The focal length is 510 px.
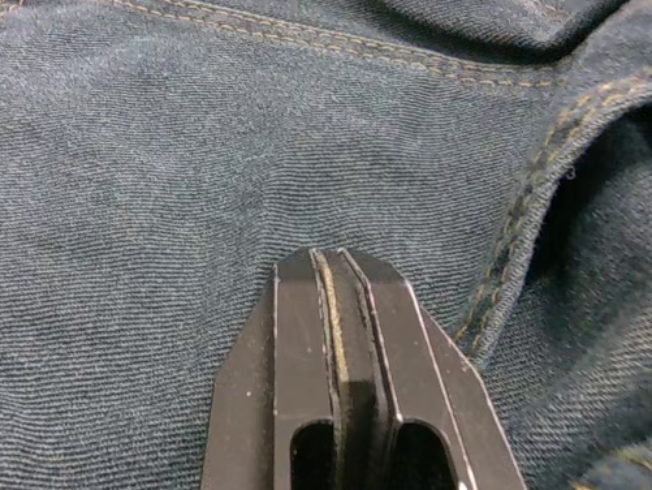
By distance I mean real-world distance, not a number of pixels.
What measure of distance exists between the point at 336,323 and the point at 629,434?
0.04 meters

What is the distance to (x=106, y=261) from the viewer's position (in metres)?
0.10

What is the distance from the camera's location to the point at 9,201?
0.344 feet

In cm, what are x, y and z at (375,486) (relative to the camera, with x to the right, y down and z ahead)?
(0.6, 2.9, 6.2)

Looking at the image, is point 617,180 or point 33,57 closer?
point 617,180

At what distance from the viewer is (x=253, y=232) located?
0.10 meters

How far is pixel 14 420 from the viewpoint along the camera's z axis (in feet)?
0.25

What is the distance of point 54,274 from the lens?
9.6 cm

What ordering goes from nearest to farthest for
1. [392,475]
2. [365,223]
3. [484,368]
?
[392,475]
[484,368]
[365,223]

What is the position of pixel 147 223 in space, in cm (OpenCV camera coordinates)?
(-3.7, -0.4, 10.4)

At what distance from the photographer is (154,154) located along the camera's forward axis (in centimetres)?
11.5

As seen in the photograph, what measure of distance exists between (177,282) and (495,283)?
58mm

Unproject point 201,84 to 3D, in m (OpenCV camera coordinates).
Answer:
(-0.032, -0.041, 0.129)

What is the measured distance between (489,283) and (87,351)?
2.85 inches

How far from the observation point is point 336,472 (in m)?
0.06

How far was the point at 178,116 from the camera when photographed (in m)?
0.12

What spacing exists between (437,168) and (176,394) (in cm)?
7.3

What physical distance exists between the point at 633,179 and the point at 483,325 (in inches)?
1.32

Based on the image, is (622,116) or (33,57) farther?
(33,57)

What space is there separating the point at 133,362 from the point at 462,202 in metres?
0.07

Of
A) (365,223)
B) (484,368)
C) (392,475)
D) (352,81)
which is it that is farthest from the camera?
(352,81)

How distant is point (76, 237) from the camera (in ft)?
0.33
